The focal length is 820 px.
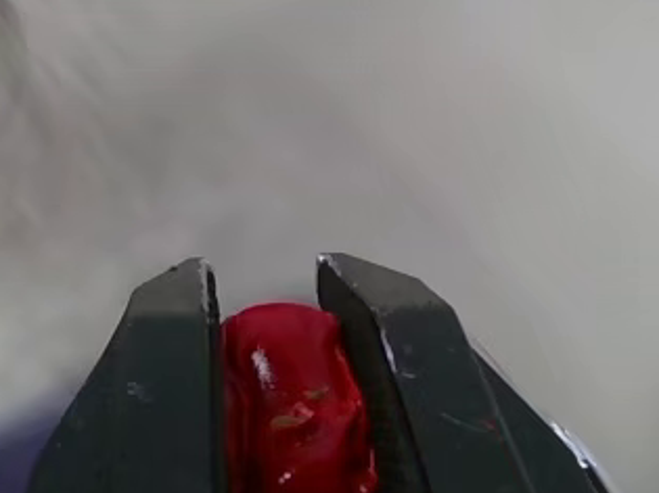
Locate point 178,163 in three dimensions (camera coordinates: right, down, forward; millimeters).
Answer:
(-51, -28, 274)

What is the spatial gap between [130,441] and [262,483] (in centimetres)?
1.3

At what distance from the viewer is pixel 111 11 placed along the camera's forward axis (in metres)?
0.297

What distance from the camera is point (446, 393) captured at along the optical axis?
67mm

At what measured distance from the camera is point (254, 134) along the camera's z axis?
0.281 metres

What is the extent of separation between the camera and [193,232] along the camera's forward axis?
0.266 meters

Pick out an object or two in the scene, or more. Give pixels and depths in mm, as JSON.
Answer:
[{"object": "single cherry", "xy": [296, 437], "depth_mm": 68}]

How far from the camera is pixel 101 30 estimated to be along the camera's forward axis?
294mm

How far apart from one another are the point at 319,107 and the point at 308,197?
35 mm

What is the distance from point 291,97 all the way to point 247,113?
0.66 inches

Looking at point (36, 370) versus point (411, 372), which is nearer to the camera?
point (411, 372)

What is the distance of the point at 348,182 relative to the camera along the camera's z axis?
27.7 centimetres

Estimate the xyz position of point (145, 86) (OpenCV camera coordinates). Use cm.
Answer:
(-6.6, -5.7, 28.5)

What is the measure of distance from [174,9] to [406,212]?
0.116 meters

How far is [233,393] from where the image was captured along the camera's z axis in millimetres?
74

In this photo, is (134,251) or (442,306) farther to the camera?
(134,251)

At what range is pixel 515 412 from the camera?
6.7 centimetres
